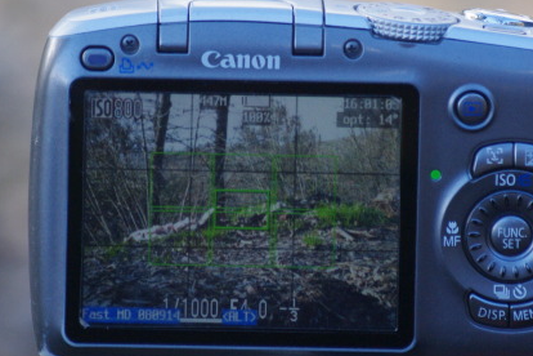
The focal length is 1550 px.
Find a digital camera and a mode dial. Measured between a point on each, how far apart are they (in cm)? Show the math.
Digital camera: pixel (318, 187), depth ≈ 30.2 cm
Mode dial: pixel (407, 21), depth ≈ 30.6 cm
Gap in the image plane ≈ 3.7 cm
Depth gap = 30.6 − 30.2 = 0.4 cm
Straight-line distance = √(gap in the image plane² + depth gap²) = √(3.7² + 0.4²) = 3.7 cm
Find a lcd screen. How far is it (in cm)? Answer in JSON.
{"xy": [242, 210], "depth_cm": 30.2}
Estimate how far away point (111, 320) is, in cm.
30.4
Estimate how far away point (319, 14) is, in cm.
30.5
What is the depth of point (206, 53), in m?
0.300
